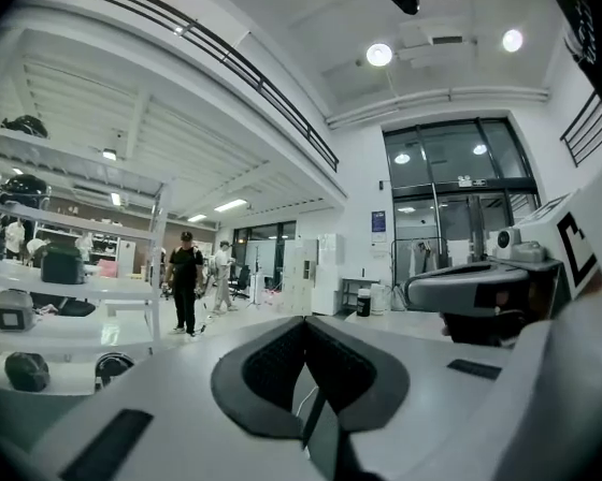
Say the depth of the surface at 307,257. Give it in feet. 11.1
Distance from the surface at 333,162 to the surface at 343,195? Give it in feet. 3.0
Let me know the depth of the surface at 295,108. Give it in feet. 7.5
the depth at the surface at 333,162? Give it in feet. 11.7
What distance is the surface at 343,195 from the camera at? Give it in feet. 11.1
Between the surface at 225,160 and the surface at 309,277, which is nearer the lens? surface at 225,160
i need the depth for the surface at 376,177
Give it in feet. 10.4
